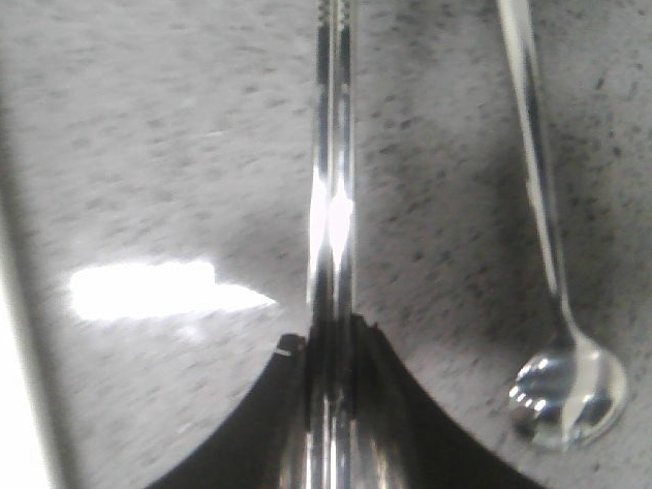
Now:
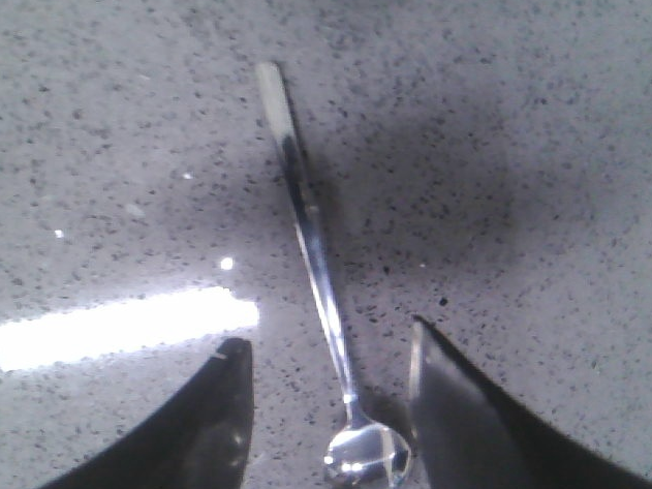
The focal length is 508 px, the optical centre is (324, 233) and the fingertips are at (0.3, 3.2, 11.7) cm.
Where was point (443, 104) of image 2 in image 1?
out of view
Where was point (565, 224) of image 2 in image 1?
out of view
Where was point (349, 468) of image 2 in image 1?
[532, 405]
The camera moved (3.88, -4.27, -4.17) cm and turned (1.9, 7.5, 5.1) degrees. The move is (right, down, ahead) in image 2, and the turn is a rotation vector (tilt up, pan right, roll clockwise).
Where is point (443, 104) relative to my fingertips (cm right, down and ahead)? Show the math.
Match in image 1: out of view, so can't triangulate
Depth ~ 19.4 cm
Right of the camera = (x - centre x) * depth / focal length = (443 - 324) * 19.4 / 508 = 4.5 cm
Down from the camera = (y - centre y) * depth / focal length = (104 - 233) * 19.4 / 508 = -4.9 cm
Offset = (right, down, depth) - fingertips = (4.5, -4.9, 19.4) - (0.3, 3.2, 11.7) = (4.2, -8.1, 7.7) cm
Between the fingers? no
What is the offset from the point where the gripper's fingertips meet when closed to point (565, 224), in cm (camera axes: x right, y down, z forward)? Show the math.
Match in image 1: out of view, so can't triangulate
Depth ~ 20.4 cm
Right of the camera = (x - centre x) * depth / focal length = (565 - 324) * 20.4 / 508 = 9.7 cm
Down from the camera = (y - centre y) * depth / focal length = (224 - 233) * 20.4 / 508 = -0.4 cm
Offset = (right, down, depth) - fingertips = (9.7, -0.4, 20.4) - (0.3, 3.2, 11.7) = (9.4, -3.6, 8.7) cm
Between the fingers? no
